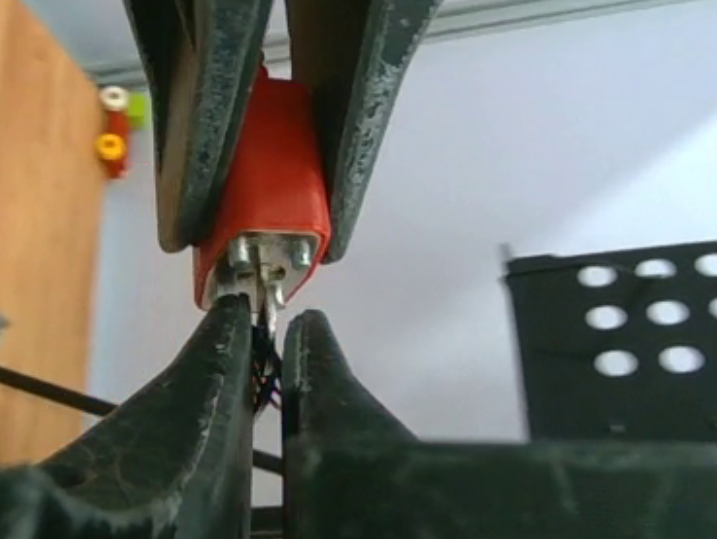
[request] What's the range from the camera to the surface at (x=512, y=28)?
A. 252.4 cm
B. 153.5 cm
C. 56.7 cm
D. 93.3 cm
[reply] D
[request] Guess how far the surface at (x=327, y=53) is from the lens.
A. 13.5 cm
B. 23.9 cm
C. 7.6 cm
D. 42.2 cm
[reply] A
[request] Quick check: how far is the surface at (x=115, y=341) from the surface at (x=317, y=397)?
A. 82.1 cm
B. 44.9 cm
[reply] A
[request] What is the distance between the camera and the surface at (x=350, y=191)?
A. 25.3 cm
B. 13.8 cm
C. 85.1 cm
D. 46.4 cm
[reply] B
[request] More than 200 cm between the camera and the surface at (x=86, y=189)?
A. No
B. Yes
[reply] A
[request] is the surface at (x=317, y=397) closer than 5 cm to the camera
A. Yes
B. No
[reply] B
